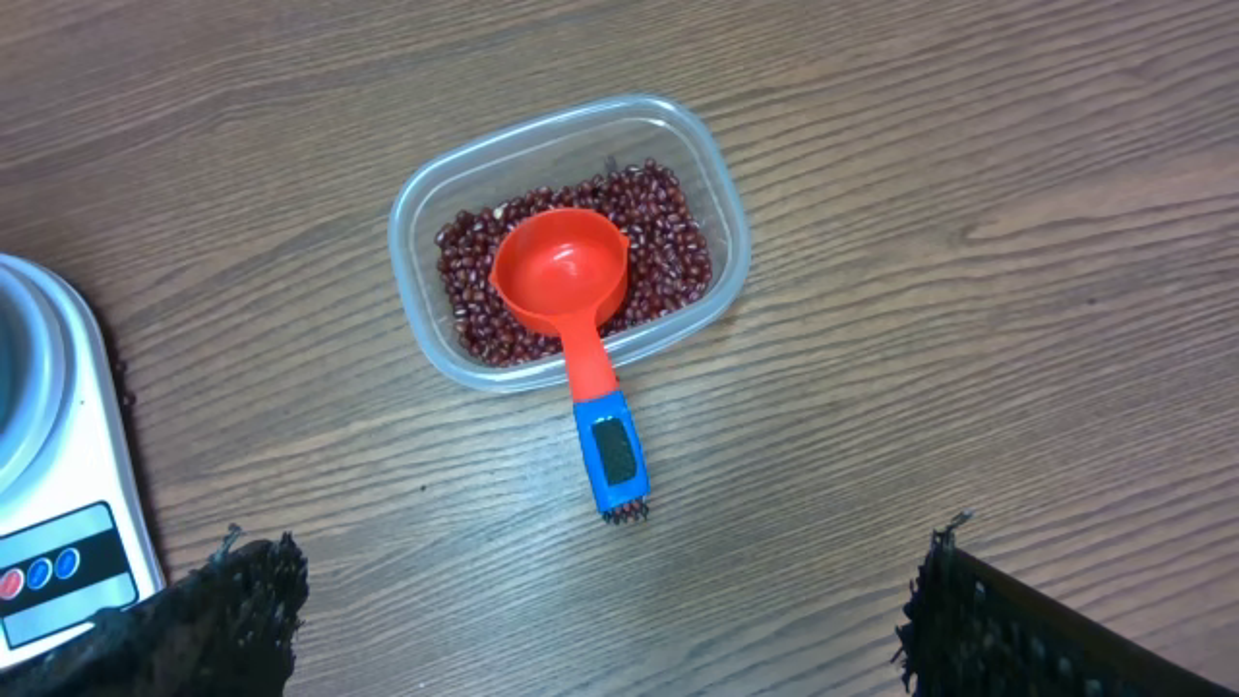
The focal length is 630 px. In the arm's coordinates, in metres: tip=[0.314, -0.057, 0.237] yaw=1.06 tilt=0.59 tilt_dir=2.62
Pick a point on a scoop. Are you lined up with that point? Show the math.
Scoop: at (562, 258)
Going straight down, the gripper lands at: (614, 499)
Offset right in the image ~ -0.027 m
Offset up in the image ~ 0.116 m
Image right, in the arm's axes = (cos(yaw), sin(yaw)) = (cos(1.06), sin(1.06)) = (0.489, 0.872)
Image up, in the arm's axes = (-sin(yaw), cos(yaw)) = (-0.872, 0.489)
Move = offset right * image right + offset up * image up = -0.027 * (0.489, 0.872) + 0.116 * (-0.872, 0.489) = (-0.114, 0.033) m
Target = tip + move = (0.314, -0.057) + (-0.114, 0.033) = (0.200, -0.024) m
Distance to move = sqrt((-0.114)**2 + 0.033**2) = 0.119 m
Lined up (within 0.02 m)? 0.119 >= 0.02, so no
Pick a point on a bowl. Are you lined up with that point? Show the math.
Bowl: at (566, 146)
Going straight down, the gripper lands at: (614, 499)
Offset right in the image ~ -0.025 m
Offset up in the image ~ 0.165 m
Image right, in the arm's axes = (cos(yaw), sin(yaw)) = (cos(1.06), sin(1.06)) = (0.489, 0.872)
Image up, in the arm's axes = (-sin(yaw), cos(yaw)) = (-0.872, 0.489)
Move = offset right * image right + offset up * image up = -0.025 * (0.489, 0.872) + 0.165 * (-0.872, 0.489) = (-0.156, 0.059) m
Target = tip + move = (0.314, -0.057) + (-0.156, 0.059) = (0.158, 0.002) m
Distance to move = sqrt((-0.156)**2 + 0.059**2) = 0.167 m
Lined up (within 0.02 m)? 0.167 >= 0.02, so no
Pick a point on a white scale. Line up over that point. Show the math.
White scale: at (80, 564)
Going straight down, the gripper lands at: (614, 499)
Offset right in the image ~ -0.271 m
Offset up in the image ~ -0.041 m
Image right, in the arm's axes = (cos(yaw), sin(yaw)) = (cos(1.06), sin(1.06)) = (0.489, 0.872)
Image up, in the arm's axes = (-sin(yaw), cos(yaw)) = (-0.872, 0.489)
Move = offset right * image right + offset up * image up = -0.271 * (0.489, 0.872) + (-0.041) * (-0.872, 0.489) = (-0.097, -0.256) m
Target = tip + move = (0.314, -0.057) + (-0.097, -0.256) = (0.217, -0.313) m
Distance to move = sqrt((-0.097)**2 + (-0.256)**2) = 0.274 m
Lined up already (within 0.02 m)? 0.274 >= 0.02, so no
